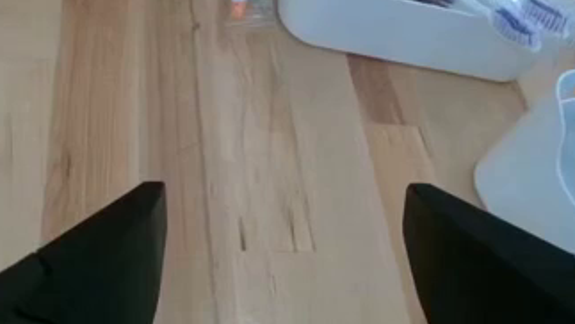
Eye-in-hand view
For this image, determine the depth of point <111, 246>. 8 centimeters
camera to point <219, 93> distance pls 32 centimeters
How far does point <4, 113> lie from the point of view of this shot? 27 centimeters
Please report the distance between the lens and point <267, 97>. 33 centimeters
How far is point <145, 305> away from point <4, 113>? 22 centimeters
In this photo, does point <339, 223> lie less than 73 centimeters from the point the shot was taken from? Yes
